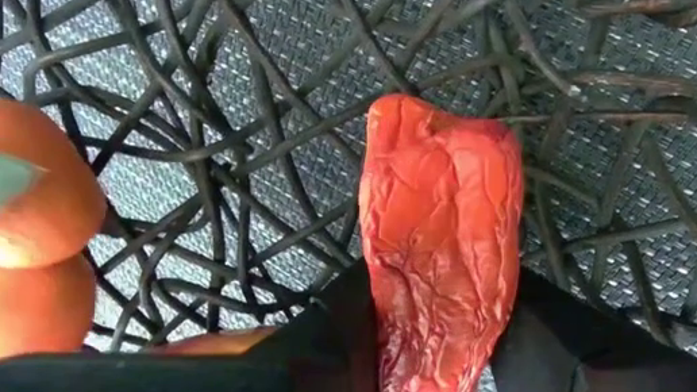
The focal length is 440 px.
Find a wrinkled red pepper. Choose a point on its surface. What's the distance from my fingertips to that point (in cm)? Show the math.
Where the fingertips would meet: pixel (440, 269), depth ~ 11.0 cm
Wrinkled red pepper: pixel (441, 196), depth ~ 7.3 cm
Ahead = object depth - fingertip depth = 7.3 - 11.0 = -3.7 cm
Right of the fingertips ~ -0.3 cm
Down from the fingertips ~ -1.8 cm
Total distance = sqrt(ahead**2 + right**2 + down**2) = sqrt((-3.7)**2 + (-0.3)**2 + (-1.8)**2) = 4.1 cm
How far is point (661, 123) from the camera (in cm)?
11.9
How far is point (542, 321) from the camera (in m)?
0.068
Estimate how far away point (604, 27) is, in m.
0.116
